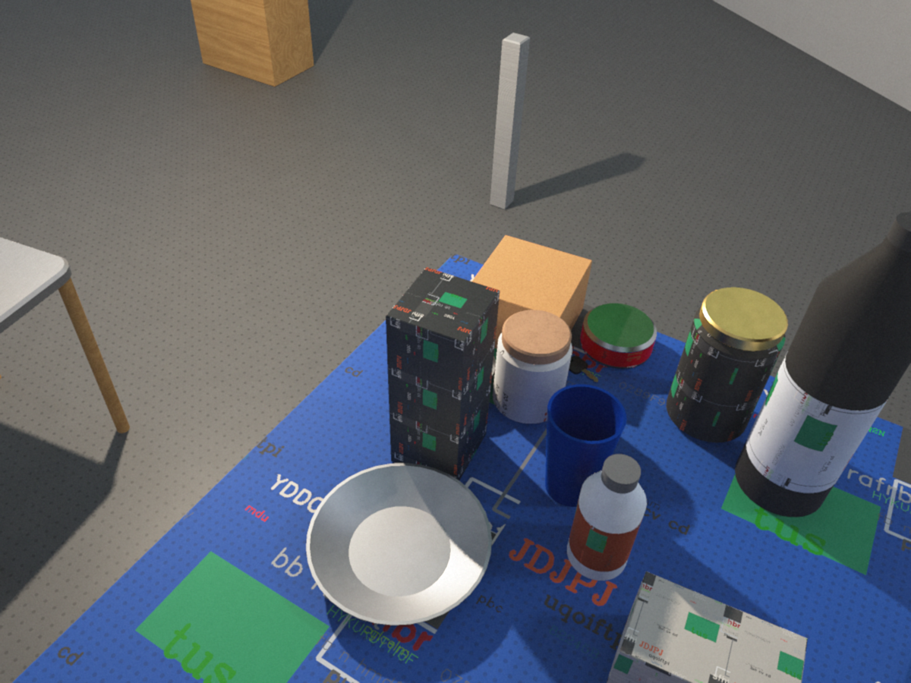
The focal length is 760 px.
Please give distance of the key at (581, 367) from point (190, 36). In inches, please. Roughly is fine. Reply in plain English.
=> The actual distance between the key at (581, 367) and point (190, 36) is close to 123 inches.
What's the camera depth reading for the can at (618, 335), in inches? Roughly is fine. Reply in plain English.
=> Along the camera's viewing axis, the can at (618, 335) is 34 inches out.
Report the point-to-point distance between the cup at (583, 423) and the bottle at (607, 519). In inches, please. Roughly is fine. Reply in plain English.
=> Measured in 3D, the distance from the cup at (583, 423) to the bottle at (607, 519) is 5 inches.
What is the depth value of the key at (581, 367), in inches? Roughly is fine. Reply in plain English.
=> The estimated depth of the key at (581, 367) from the camera is 34 inches.
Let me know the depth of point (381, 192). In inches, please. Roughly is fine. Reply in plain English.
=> Looking through the camera, point (381, 192) is about 97 inches away.
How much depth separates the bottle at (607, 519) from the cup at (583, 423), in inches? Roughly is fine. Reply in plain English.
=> The distance from the camera to the cup at (583, 423) exceeds that to the bottle at (607, 519) by 4 inches.
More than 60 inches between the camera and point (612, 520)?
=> No.
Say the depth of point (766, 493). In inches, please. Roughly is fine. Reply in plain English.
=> The range from the camera to point (766, 493) is 29 inches.
